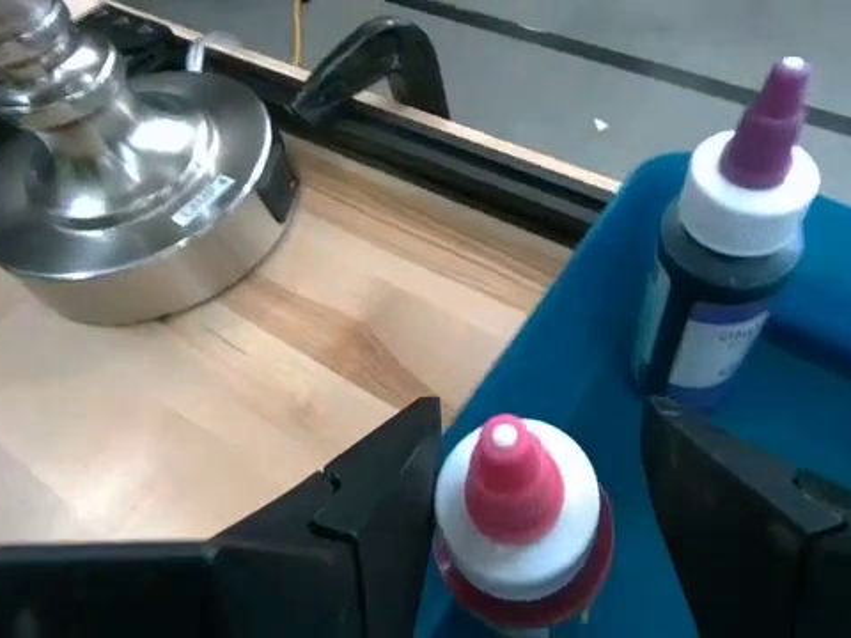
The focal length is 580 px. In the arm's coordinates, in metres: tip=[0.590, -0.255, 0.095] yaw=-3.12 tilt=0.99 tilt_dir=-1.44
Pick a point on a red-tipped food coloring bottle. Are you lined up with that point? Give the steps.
Red-tipped food coloring bottle: pixel (518, 507)
Going straight down, the gripper lands at: (571, 543)
Gap right in the picture ≈ -0.003 m
Gap up in the picture ≈ -0.022 m, after correcting for the viewing angle (in raw pixels, the point is above the landing spot)
Picture right, in the arm's axes = (cos(yaw), sin(yaw)) = (cos(-3.12), sin(-3.12)) = (-1.000, -0.022)
Picture up, in the arm's axes = (-sin(yaw), cos(yaw)) = (0.022, -1.000)
Move = gap right × picture right + gap up × picture up = -0.003 × (-1.000, -0.022) + (-0.022) × (0.022, -1.000) = (0.003, 0.022) m
Goal = tip + move = (0.590, -0.255) + (0.003, 0.022) = (0.593, -0.233) m
Distance to move = √(0.003² + 0.022²) = 0.022 m
Lined up (within 0.02 m)? 0.022 ≥ 0.02, so no
